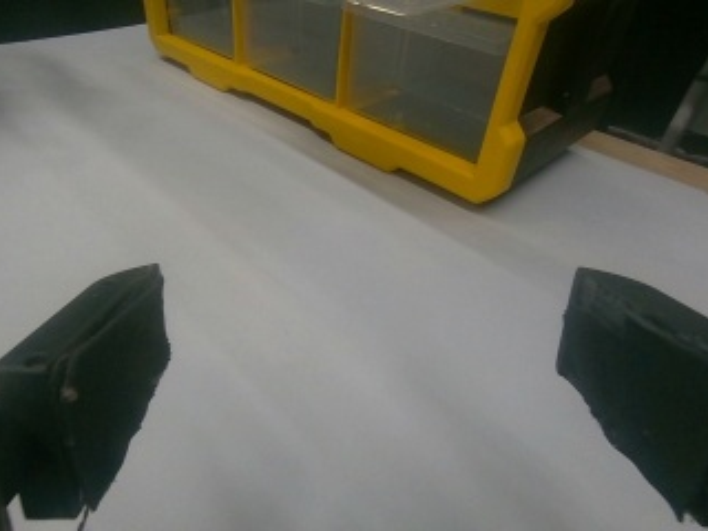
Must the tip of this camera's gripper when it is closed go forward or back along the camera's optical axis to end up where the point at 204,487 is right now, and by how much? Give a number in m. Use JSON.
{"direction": "forward", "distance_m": 0.043}

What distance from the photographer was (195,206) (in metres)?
0.281

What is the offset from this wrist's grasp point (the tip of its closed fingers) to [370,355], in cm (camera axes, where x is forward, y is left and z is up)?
(9.5, -0.8, -3.0)

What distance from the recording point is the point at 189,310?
0.216 m

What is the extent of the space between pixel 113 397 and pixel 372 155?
0.924 feet

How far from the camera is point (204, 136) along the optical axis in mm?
353

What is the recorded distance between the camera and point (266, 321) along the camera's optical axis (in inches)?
8.51

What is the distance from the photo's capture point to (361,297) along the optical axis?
0.769 ft

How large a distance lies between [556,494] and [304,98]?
301 mm

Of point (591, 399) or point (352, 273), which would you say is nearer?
point (591, 399)

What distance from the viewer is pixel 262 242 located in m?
0.261

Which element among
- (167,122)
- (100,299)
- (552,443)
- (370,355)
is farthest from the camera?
(167,122)

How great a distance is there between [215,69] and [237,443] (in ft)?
1.151

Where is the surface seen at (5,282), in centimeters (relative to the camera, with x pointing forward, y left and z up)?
(21.7, 16.9, -0.8)

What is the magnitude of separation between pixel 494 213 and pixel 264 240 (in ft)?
0.469

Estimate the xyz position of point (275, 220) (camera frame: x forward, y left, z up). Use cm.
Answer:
(27.8, 4.6, 2.6)

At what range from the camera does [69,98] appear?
1.268 ft

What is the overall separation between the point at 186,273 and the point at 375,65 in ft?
0.604

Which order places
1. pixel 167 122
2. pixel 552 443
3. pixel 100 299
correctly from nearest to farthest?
1. pixel 100 299
2. pixel 552 443
3. pixel 167 122

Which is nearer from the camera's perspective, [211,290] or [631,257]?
[211,290]

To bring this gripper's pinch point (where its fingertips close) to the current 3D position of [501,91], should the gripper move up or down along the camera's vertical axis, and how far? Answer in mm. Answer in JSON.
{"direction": "up", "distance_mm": 98}

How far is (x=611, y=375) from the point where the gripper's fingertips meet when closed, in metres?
0.054

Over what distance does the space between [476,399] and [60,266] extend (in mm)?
206

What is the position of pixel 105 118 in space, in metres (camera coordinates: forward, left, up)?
(0.361, 0.196, 0.116)

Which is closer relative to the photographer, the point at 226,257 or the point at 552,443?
the point at 552,443

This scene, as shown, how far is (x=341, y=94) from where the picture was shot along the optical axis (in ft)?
1.118

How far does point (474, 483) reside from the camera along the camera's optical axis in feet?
0.553
